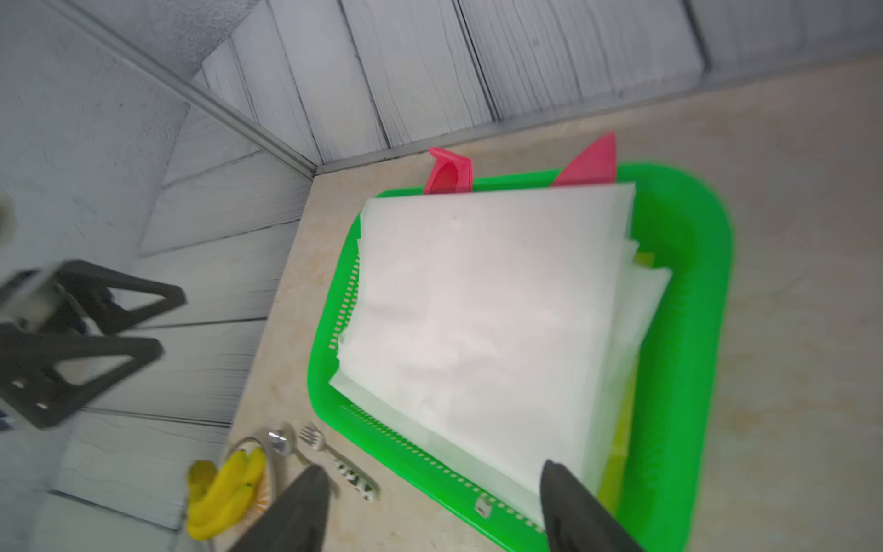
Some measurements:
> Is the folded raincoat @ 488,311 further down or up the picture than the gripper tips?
Up.
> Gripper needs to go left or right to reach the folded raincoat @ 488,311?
Right.
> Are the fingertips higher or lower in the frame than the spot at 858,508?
Higher.
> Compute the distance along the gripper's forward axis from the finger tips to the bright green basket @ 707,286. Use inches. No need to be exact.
4 inches.
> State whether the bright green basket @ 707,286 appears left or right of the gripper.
Right.
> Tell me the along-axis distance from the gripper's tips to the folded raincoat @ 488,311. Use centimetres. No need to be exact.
15 centimetres.
